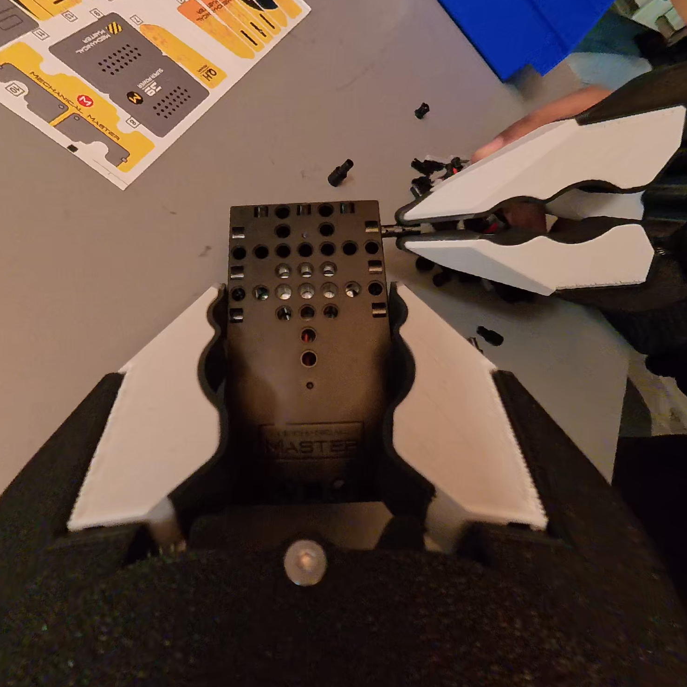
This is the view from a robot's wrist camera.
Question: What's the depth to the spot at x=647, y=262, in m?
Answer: around 0.161 m

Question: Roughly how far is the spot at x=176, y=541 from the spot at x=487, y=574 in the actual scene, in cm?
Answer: around 5.1 cm

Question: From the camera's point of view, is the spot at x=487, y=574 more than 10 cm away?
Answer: no

